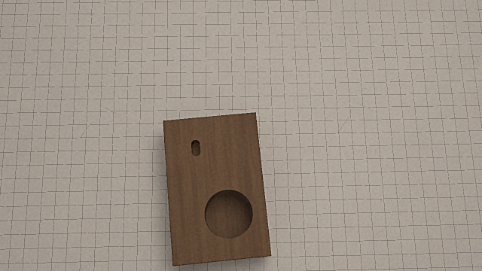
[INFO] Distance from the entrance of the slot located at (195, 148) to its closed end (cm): 0.8
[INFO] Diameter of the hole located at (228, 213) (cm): 2.7
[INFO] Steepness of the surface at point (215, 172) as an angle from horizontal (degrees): 0
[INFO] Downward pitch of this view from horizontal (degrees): 78
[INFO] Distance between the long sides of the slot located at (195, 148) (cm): 0.5
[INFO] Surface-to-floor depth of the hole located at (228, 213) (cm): 1.9
